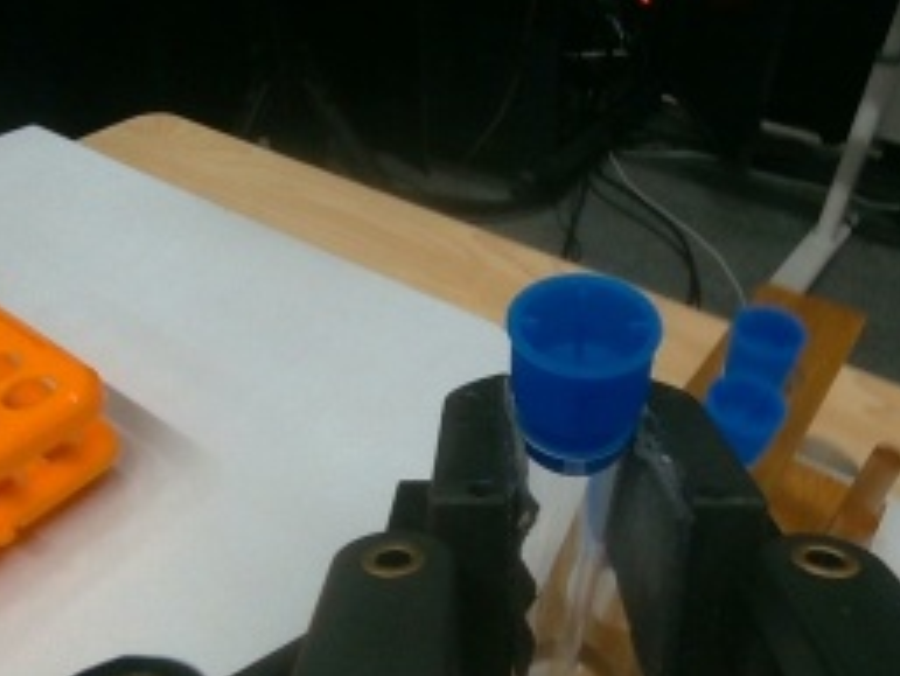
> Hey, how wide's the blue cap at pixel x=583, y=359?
1.2cm
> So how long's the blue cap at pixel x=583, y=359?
2.0cm
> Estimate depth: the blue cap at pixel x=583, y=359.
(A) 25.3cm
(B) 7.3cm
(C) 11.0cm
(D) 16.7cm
B
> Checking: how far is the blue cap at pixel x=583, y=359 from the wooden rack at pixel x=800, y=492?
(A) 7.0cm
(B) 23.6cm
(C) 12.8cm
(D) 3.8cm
B
